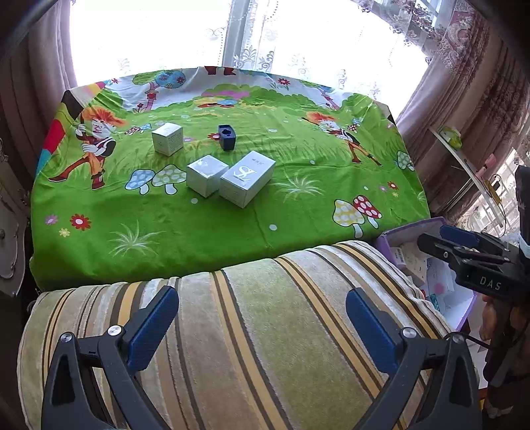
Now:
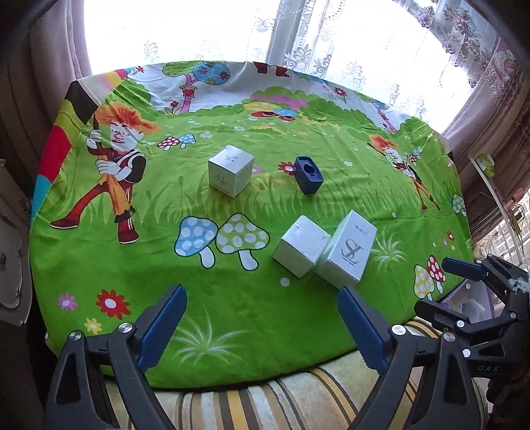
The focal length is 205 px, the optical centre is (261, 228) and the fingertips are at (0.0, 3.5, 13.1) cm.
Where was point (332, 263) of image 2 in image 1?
[224, 179]
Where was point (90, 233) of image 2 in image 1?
[74, 183]
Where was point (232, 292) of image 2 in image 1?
[155, 208]
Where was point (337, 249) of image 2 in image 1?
[231, 171]
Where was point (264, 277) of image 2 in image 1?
[180, 198]
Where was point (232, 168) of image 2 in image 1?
[164, 134]
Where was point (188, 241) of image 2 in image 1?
[134, 182]
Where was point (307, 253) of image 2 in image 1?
[205, 174]
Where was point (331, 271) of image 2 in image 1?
[227, 187]
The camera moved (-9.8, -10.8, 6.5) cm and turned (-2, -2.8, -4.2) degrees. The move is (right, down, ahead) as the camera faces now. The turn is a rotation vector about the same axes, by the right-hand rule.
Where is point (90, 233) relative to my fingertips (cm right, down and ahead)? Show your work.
Same point in image 1: (74, 183)
Lens distortion: too large to triangulate
Depth ≈ 16.7 cm
Right of the camera ≈ -18.8 cm
Down from the camera ≈ 0.5 cm
Offset = (right, down, depth) − fingertips = (-18.8, 0.5, 16.7) − (0.0, 3.5, 13.1) = (-18.8, -3.0, 3.6) cm
If I closed now, would that point be between the fingertips? no
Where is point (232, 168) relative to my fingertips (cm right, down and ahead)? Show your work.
Same point in image 1: (164, 134)
Lens distortion: too large to triangulate
Depth ≈ 21.7 cm
Right of the camera ≈ -3.2 cm
Down from the camera ≈ -6.6 cm
Offset = (right, down, depth) − fingertips = (-3.2, -6.6, 21.7) − (0.0, 3.5, 13.1) = (-3.2, -10.1, 8.6) cm
If I closed now, would that point be between the fingertips? no
